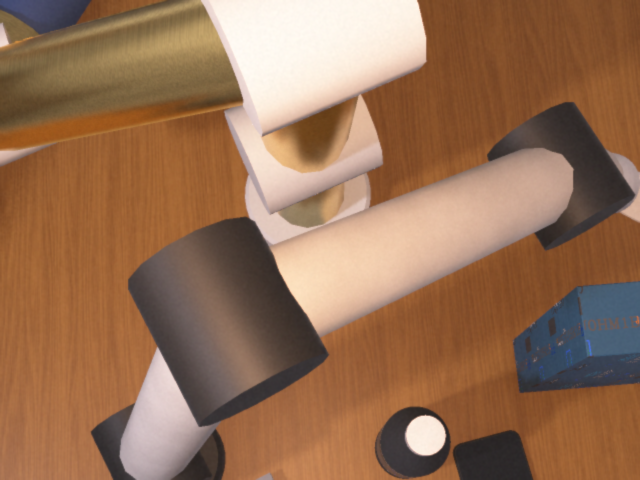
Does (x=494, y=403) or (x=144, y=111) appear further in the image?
(x=494, y=403)

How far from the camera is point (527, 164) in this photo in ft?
2.219

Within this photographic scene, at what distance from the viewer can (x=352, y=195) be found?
101.6 centimetres

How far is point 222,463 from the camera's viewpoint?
956 millimetres

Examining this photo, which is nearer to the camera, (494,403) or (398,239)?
(398,239)

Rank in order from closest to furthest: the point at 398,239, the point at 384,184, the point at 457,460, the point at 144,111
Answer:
the point at 398,239
the point at 144,111
the point at 457,460
the point at 384,184

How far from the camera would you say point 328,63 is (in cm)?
55.9

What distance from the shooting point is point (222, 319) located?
0.481 metres

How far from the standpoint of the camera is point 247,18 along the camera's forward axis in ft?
1.790

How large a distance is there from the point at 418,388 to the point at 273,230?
0.218 m

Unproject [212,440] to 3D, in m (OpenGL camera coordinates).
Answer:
(-0.104, -0.194, -0.956)

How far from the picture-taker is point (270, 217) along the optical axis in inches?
39.81

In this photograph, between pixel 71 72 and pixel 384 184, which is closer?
pixel 71 72

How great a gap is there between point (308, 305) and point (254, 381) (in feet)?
0.203

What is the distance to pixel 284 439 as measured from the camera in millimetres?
990

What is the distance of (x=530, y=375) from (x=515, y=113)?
0.981 feet

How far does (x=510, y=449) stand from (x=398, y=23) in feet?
1.808

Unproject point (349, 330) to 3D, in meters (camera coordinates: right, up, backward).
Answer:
(0.030, -0.093, -1.016)

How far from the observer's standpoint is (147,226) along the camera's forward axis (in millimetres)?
1047

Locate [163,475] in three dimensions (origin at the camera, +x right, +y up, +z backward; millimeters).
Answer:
(-124, -186, -781)

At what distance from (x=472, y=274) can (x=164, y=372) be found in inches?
20.97

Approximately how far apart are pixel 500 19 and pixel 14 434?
683 millimetres

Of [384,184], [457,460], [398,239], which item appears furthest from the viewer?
[384,184]
